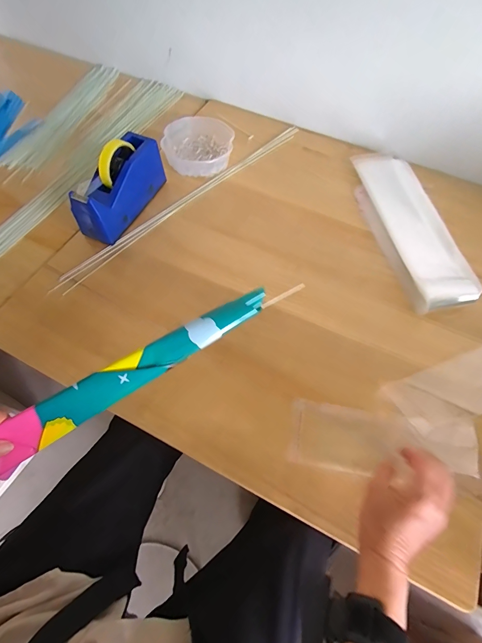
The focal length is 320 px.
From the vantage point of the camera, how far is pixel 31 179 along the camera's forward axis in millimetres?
704

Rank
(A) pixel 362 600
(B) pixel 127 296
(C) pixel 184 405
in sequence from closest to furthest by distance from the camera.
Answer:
(A) pixel 362 600
(C) pixel 184 405
(B) pixel 127 296

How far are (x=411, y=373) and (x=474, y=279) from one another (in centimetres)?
21.1

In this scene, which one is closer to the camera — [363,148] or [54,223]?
[54,223]

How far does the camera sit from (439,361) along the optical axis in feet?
1.641

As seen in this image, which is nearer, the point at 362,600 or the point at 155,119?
the point at 362,600

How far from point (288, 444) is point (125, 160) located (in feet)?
1.829

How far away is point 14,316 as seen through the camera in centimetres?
53.8

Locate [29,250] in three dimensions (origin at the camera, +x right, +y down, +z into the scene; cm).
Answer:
(-40.0, -13.5, 60.1)

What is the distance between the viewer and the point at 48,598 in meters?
0.322

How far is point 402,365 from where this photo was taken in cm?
50.2

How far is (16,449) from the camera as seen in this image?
15.03 inches

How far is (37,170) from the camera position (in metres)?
0.718

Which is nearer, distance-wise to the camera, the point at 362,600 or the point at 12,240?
the point at 362,600

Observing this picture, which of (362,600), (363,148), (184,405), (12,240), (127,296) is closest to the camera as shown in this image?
(362,600)

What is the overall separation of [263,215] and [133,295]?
304 mm

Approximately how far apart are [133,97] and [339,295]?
79.0 cm

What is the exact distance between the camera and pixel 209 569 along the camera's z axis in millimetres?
417

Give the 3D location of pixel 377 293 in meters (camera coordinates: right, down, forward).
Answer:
(0.242, -0.049, 0.562)

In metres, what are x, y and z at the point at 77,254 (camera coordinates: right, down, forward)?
(-0.314, -0.129, 0.610)

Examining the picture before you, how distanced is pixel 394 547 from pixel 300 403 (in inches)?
7.87

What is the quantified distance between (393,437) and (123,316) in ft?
1.501

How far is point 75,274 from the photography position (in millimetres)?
565
